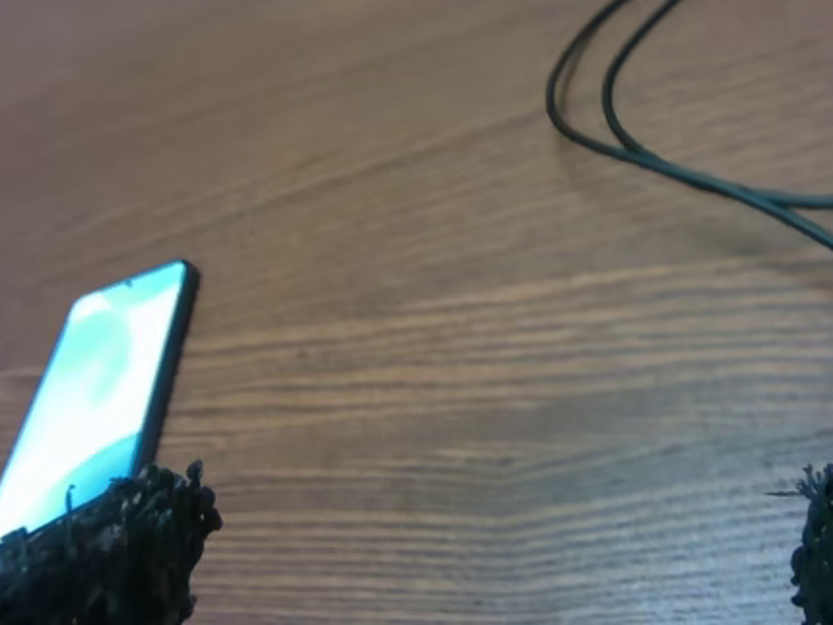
<question>how much do we shift the wrist sideways to center the fingers on the phone
a: right: 0.18 m
b: left: 0.18 m</question>
<answer>b</answer>
<question>Would the hand remain short of the phone following a 0.2 m forward move along its axis?
a: No
b: Yes</question>
<answer>a</answer>
